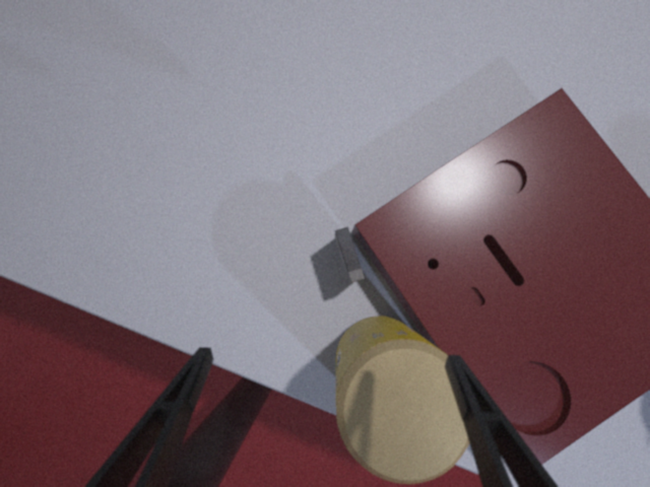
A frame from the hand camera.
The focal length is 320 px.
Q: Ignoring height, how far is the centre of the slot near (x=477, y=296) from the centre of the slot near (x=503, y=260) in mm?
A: approx. 34 millimeters
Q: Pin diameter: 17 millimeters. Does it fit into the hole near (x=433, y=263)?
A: nope
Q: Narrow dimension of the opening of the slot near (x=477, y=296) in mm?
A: approx. 7 millimeters
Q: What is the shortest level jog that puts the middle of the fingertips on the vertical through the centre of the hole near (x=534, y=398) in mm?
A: approx. 156 millimeters
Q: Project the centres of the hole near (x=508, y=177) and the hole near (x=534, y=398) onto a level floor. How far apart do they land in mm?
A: approx. 163 millimeters
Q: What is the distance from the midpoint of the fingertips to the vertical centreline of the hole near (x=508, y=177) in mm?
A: approx. 171 millimeters
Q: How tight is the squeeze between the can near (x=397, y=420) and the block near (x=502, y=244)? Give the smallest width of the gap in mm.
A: approx. 5 millimeters
